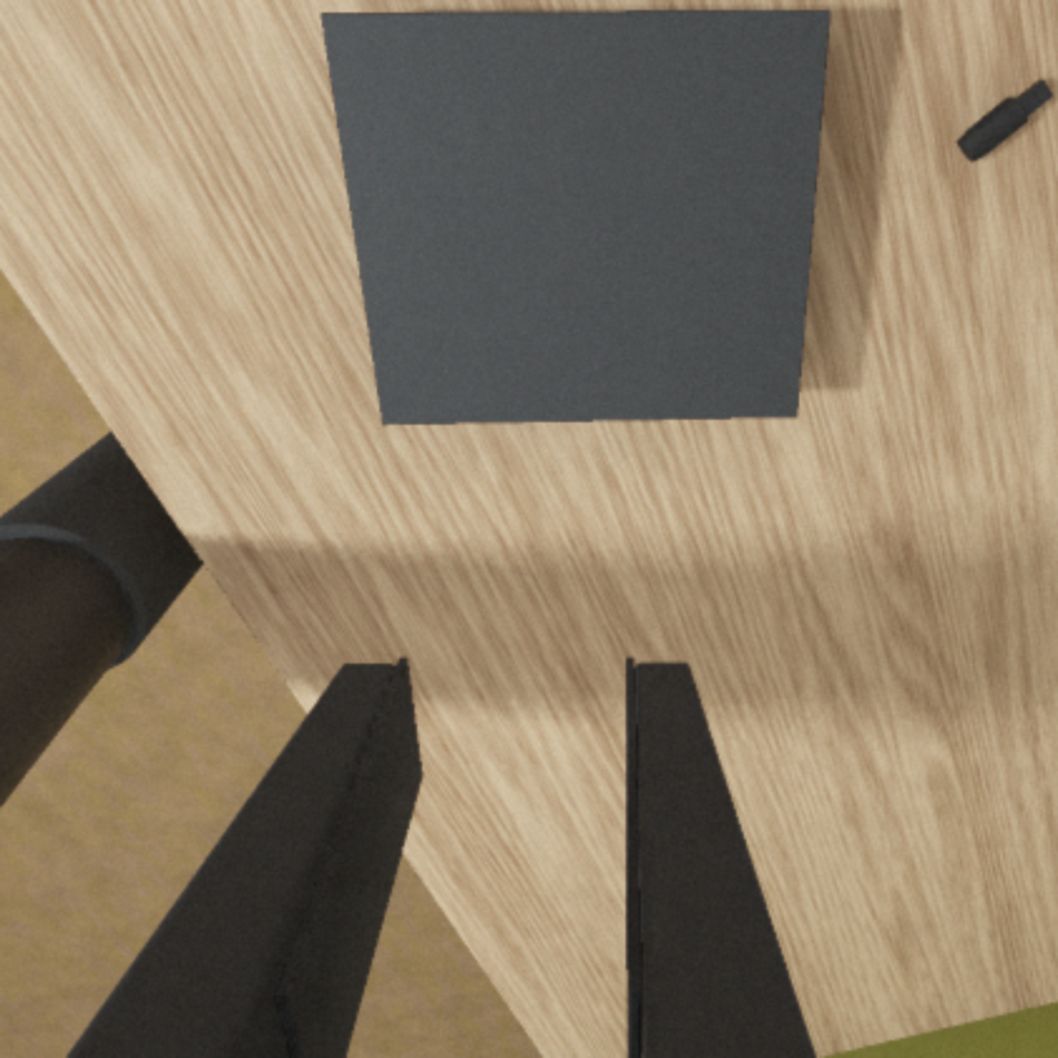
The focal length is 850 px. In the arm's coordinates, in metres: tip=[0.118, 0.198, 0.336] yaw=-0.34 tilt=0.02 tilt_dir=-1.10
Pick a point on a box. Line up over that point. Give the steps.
Box: pixel (581, 209)
Where the gripper would land: (585, 225)
Gap right in the image ≈ -0.001 m
Gap up in the image ≈ 0.006 m
Image right, in the arm's axes = (cos(yaw), sin(yaw)) = (cos(-0.34), sin(-0.34)) = (0.943, -0.333)
Image up, in the arm's axes = (-sin(yaw), cos(yaw)) = (0.333, 0.943)
Move = gap right × image right + gap up × image up = -0.001 × (0.943, -0.333) + 0.006 × (0.333, 0.943) = (0.001, 0.006) m
Goal = tip + move = (0.118, 0.198) + (0.001, 0.006) = (0.119, 0.204) m
Length of the move = √(0.001² + 0.006²) = 0.006 m
Lined up before moving (within 0.02 m)? 0.006 < 0.02, so yes
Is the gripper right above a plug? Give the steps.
Plug: pixel (1003, 121)
Where the gripper would land: (585, 225)
Gap right in the image ≈ 0.166 m
Gap up in the image ≈ 0.035 m
Image right, in the arm's axes = (cos(yaw), sin(yaw)) = (cos(-0.34), sin(-0.34)) = (0.943, -0.333)
Image up, in the arm's axes = (-sin(yaw), cos(yaw)) = (0.333, 0.943)
Move = gap right × image right + gap up × image up = 0.166 × (0.943, -0.333) + 0.035 × (0.333, 0.943) = (0.168, -0.022) m
Goal = tip + move = (0.118, 0.198) + (0.168, -0.022) = (0.286, 0.176) m
Length of the move = √(0.168² + (-0.022)²) = 0.169 m
Lined up (within 0.02 m)? 0.169 ≥ 0.02, so no
